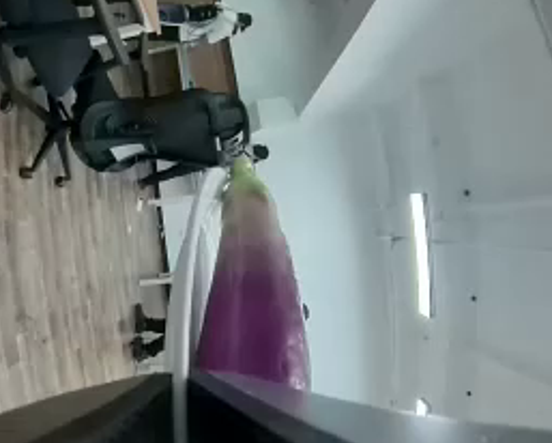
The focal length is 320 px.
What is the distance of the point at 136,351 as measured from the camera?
2.46 metres

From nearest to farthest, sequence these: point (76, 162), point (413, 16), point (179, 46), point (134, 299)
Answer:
point (76, 162), point (413, 16), point (134, 299), point (179, 46)

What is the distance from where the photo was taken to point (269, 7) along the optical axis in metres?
3.95

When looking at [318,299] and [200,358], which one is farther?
[318,299]

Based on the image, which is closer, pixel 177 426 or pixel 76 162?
pixel 177 426

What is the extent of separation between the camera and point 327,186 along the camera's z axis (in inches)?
162.23

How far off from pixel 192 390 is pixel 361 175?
168.16 inches

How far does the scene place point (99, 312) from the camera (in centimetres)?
188.2

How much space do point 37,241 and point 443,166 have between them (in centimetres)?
347.1

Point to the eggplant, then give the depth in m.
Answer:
[252, 297], 0.129 m

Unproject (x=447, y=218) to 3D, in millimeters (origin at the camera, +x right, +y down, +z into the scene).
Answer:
(1709, -23, 3264)

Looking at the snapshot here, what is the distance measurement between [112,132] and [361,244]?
350.7 cm

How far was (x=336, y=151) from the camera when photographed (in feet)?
13.54

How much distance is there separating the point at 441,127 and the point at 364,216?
4.678ft

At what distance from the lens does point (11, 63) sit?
106.8cm

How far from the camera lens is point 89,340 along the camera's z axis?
1.67 meters

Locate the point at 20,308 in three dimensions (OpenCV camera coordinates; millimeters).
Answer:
(-1041, 392, 1054)

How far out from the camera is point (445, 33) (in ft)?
7.73
